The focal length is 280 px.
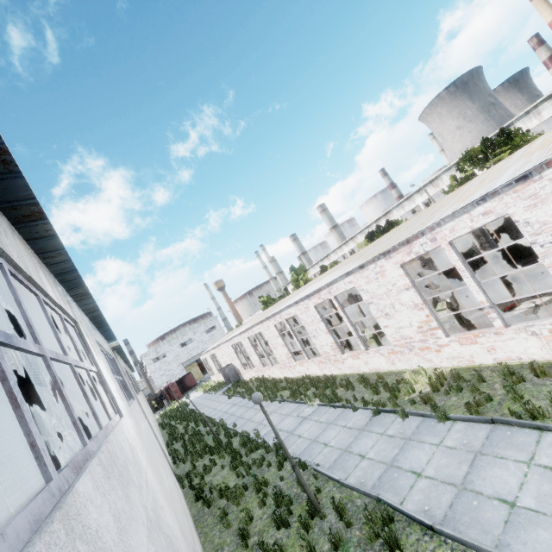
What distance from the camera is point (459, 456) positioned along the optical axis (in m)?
6.53

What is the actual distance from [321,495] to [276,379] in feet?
49.4

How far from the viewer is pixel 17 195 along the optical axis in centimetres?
335

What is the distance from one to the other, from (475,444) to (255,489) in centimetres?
712

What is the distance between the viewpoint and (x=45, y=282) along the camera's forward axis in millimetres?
4121

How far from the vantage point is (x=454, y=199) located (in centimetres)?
1050

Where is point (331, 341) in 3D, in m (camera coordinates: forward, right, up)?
(15.81, 3.19, -3.78)

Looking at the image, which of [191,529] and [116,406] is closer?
[116,406]

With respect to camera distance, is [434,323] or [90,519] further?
[434,323]

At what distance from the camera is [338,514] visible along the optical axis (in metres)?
6.67

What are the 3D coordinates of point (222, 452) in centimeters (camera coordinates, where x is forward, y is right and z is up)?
(1484, -285, -948)

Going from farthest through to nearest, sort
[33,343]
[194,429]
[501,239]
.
[194,429] > [501,239] > [33,343]

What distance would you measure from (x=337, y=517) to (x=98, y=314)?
8.86 metres

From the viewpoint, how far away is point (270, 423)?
7.56 metres

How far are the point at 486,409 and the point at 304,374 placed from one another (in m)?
13.5

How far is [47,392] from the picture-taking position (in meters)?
12.0

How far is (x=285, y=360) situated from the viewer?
70.2 feet

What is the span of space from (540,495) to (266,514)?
274 inches

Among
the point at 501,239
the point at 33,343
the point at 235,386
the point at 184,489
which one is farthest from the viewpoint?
the point at 235,386

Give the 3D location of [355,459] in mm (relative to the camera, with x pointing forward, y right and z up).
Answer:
(8492, 2455, -5639)

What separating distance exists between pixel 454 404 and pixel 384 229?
943 inches

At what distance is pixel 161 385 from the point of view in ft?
195
